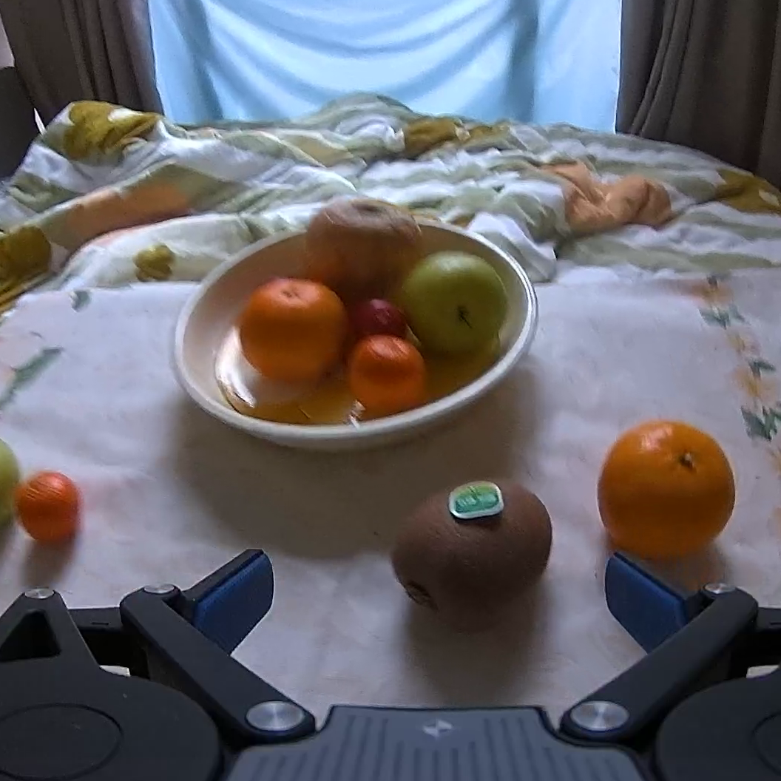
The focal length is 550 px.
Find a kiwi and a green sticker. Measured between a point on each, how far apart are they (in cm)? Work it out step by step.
Kiwi: at (458, 566), depth ≈ 17.6 cm
Green sticker: at (478, 500), depth ≈ 18.7 cm
Difference across the image ≈ 2.2 cm
Depth difference = 18.7 − 17.6 = 1.1 cm
Total distance = √(difference across the image² + depth difference²) = √(2.2² + 1.1²) = 2.5 cm
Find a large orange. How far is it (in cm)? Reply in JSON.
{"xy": [668, 483], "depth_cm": 18.7}
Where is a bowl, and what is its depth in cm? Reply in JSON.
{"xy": [207, 319], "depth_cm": 29.7}
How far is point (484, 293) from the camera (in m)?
0.262
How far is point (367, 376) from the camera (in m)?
0.247
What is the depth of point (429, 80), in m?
1.255
